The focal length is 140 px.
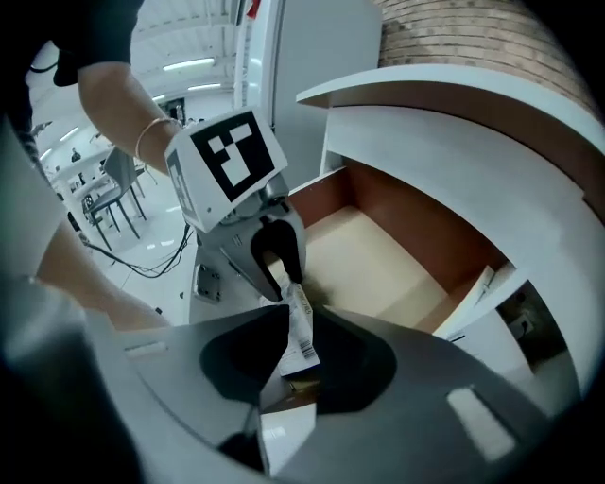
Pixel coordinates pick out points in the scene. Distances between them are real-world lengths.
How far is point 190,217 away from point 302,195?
0.719 ft

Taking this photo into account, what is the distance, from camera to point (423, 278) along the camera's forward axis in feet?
0.611

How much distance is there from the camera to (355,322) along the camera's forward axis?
0.071 m

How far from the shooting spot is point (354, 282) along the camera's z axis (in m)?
0.229

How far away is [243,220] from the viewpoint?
0.136 metres

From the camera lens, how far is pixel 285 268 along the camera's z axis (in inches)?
7.92

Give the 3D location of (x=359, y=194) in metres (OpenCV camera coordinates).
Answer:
(0.123, -0.094, 0.288)

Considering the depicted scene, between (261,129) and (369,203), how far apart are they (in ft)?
0.806

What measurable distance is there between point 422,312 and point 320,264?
18.9 centimetres

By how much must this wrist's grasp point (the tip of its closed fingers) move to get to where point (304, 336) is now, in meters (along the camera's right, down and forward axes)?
(0.010, 0.069, 0.051)

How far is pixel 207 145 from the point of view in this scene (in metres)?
0.070

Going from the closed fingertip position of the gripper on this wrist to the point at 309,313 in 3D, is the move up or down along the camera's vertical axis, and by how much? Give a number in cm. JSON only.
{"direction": "down", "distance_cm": 4.6}

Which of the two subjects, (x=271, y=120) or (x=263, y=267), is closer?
(x=263, y=267)

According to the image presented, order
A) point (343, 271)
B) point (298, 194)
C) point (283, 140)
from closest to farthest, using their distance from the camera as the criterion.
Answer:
point (343, 271) → point (298, 194) → point (283, 140)

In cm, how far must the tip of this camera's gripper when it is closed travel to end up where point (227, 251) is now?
7.9

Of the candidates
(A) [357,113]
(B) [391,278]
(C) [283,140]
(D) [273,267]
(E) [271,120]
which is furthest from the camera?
(C) [283,140]

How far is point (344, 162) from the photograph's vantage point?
0.270 metres

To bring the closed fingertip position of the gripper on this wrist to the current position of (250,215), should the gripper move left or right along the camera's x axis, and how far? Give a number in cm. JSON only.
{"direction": "left", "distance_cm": 4.1}

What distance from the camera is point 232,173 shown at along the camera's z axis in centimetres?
9.0

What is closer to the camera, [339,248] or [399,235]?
[399,235]

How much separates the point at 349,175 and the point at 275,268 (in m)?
0.255

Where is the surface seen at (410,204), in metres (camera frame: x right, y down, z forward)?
(0.154, -0.047, 0.172)

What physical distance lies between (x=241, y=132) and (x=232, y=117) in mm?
13

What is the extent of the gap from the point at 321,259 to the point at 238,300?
0.543ft

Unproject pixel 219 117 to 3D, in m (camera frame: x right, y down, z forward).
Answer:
(-0.054, -0.078, 0.069)

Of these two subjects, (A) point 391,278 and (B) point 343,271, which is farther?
(B) point 343,271

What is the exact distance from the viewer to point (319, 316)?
3.85 inches
